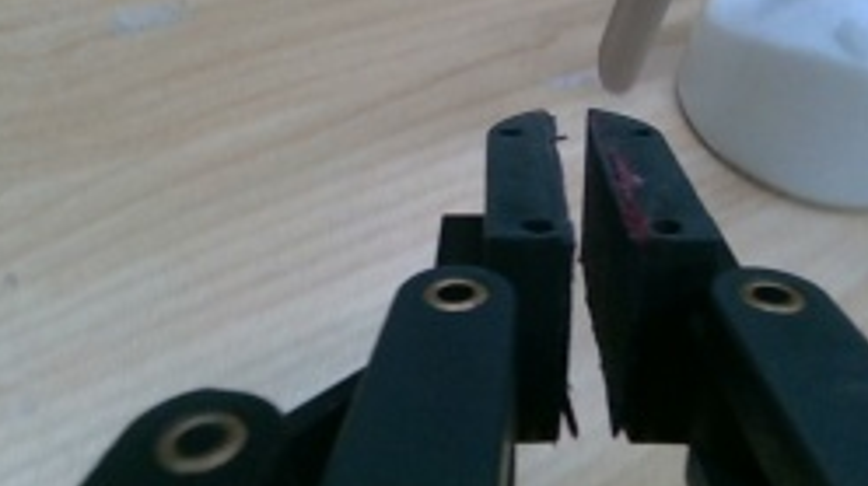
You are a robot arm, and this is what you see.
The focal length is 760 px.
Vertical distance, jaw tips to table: 0.061 meters
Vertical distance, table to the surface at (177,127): 0.000 meters
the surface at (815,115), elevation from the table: 0.027 meters
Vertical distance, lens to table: 0.143 meters
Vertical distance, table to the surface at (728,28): 0.034 meters
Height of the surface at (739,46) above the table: 0.033 meters
